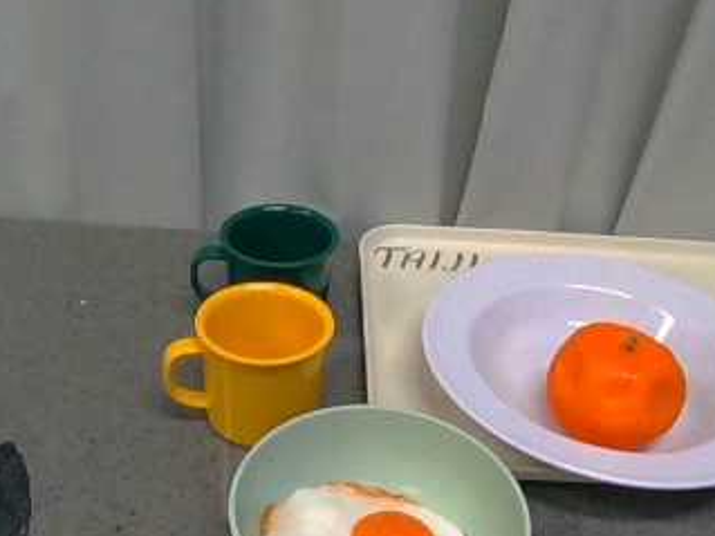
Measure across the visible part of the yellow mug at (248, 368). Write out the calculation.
Physical size ≈ 9.4 cm
Edge pixels: (208, 420), (309, 292)
Size in the image = √((309 − 208)² + (420 − 292)²) = 163 px
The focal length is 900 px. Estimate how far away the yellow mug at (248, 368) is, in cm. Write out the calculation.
Depth = focal length × physical size / size in the image = 900 × 9.4 / 163 = 51.9 cm
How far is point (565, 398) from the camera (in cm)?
51.2
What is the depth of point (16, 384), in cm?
55.2
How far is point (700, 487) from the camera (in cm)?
46.2
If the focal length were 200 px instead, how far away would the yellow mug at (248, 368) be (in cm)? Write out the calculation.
Depth = focal length × physical size / size in the image = 200 × 9.4 / 163 = 11.5 cm
